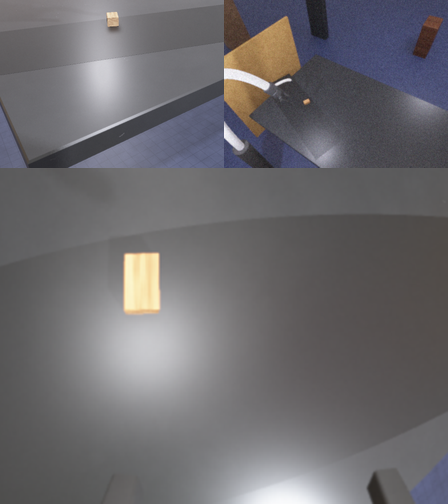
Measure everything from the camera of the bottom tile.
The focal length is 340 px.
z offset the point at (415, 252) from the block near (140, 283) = 0.079 meters
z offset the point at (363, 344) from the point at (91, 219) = 0.041 meters
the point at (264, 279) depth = 0.248 meters
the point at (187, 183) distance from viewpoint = 0.241 meters
